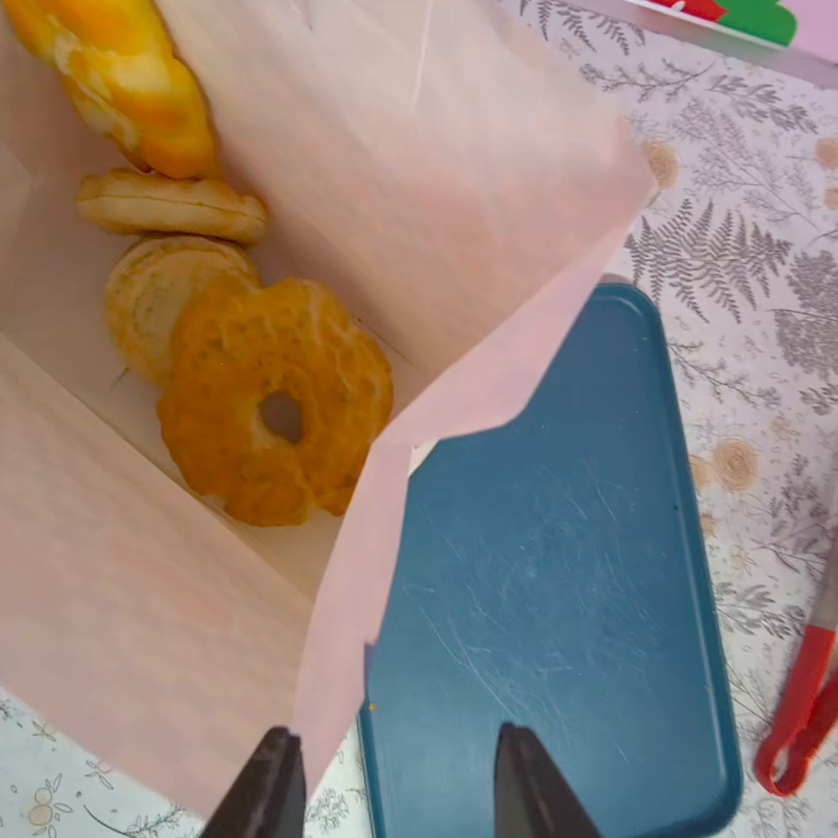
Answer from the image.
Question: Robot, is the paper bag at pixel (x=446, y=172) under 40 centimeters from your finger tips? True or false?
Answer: true

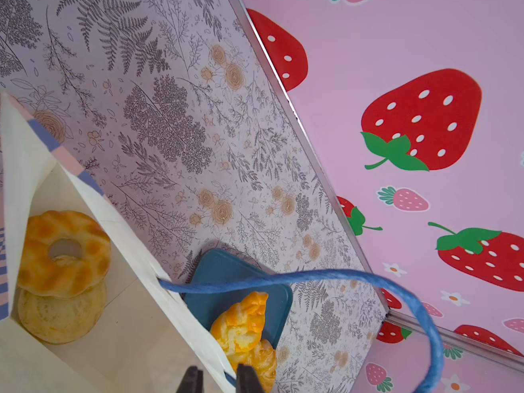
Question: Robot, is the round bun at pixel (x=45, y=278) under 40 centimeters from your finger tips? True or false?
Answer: true

